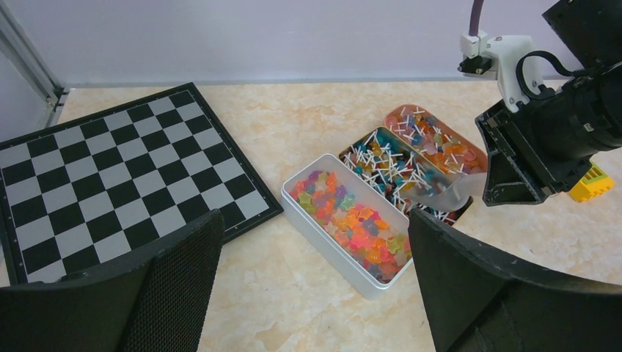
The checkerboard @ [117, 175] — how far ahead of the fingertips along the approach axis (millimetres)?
212
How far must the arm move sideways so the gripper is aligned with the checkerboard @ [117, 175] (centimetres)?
left 28.7
